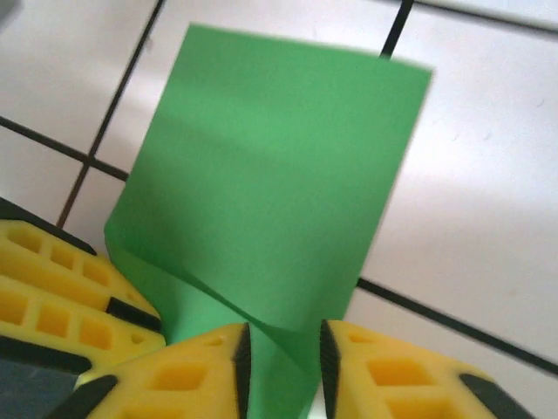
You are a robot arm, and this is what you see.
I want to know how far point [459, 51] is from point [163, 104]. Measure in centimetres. 11.2cm
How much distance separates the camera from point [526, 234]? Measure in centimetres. 10.5cm
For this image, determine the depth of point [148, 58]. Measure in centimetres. 14.5cm
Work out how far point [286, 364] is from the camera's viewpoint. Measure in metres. 0.116m
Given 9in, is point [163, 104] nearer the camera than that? yes
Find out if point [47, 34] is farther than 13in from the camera no
